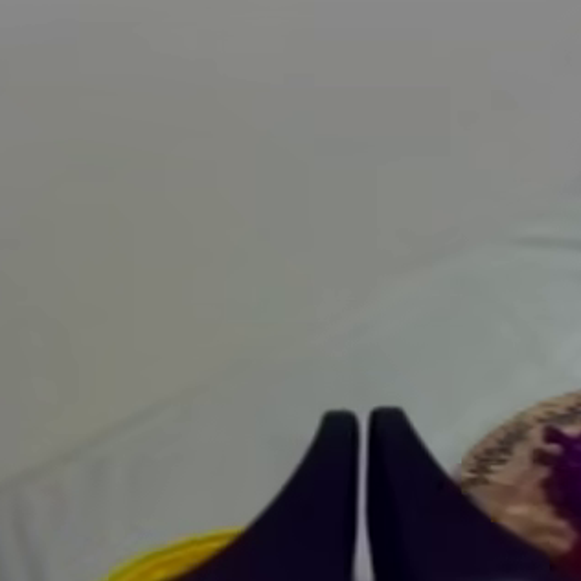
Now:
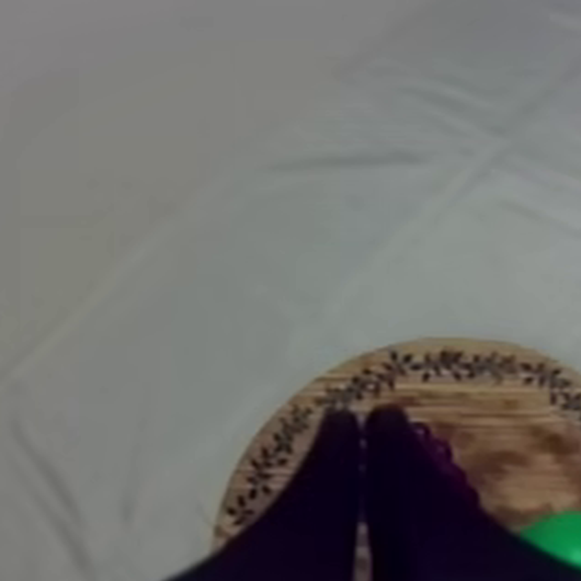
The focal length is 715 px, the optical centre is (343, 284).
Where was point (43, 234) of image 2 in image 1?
[327, 244]
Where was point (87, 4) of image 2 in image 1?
[413, 66]
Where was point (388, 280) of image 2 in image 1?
out of view
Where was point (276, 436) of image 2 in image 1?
[500, 441]
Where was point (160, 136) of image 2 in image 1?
[437, 192]
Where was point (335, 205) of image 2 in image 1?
[566, 279]
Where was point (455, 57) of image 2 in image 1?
out of view
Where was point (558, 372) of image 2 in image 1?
out of view
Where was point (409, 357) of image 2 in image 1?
out of view
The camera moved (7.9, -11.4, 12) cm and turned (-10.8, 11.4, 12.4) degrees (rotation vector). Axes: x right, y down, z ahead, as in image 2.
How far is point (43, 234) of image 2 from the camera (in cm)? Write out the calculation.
Same point in image 1: (327, 244)
Lens distortion: too large to triangulate
Depth ~ 58.2 cm
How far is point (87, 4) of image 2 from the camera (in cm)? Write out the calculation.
Same point in image 1: (413, 66)
Lens distortion: too large to triangulate
Depth ~ 50.1 cm
